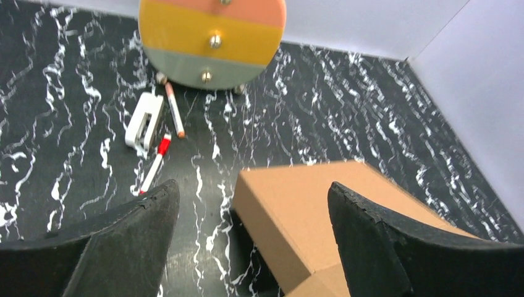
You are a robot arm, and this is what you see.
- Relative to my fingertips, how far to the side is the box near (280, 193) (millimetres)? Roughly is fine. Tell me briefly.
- That's 34 millimetres right.
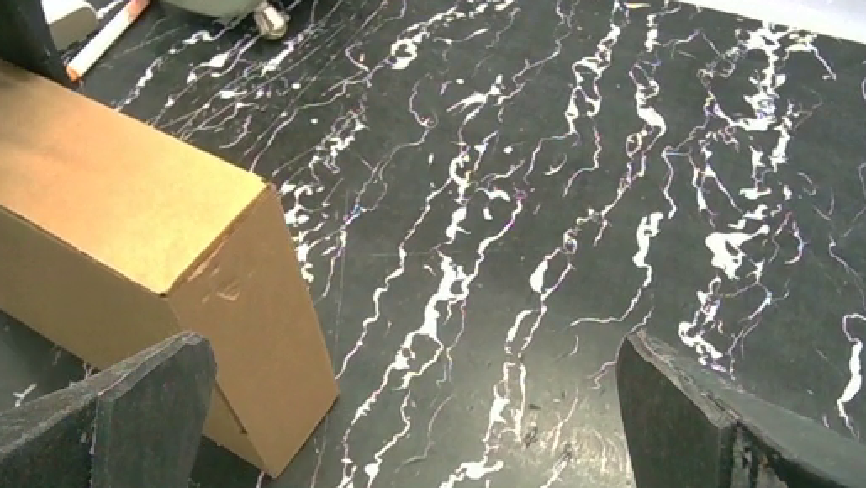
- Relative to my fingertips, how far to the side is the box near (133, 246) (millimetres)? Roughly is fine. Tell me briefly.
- That's 107 millimetres left.
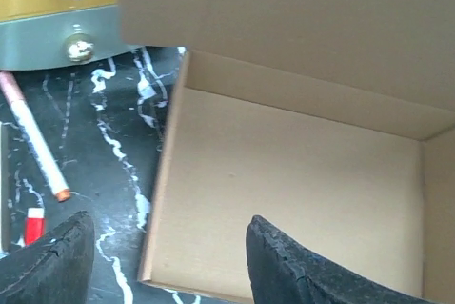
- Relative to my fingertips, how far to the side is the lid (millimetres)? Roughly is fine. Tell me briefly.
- That's 137 millimetres right.
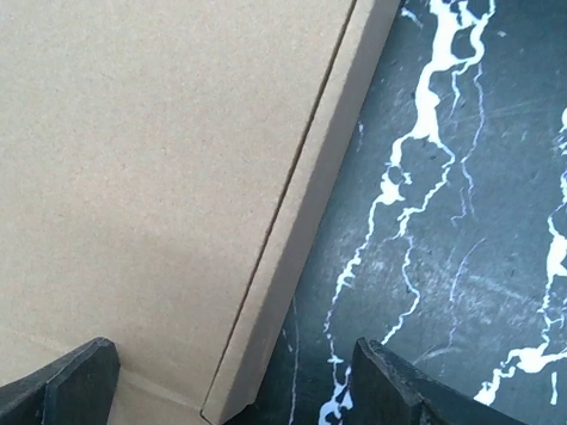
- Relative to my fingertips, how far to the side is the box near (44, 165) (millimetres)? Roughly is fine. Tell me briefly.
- That's 58 millimetres left.
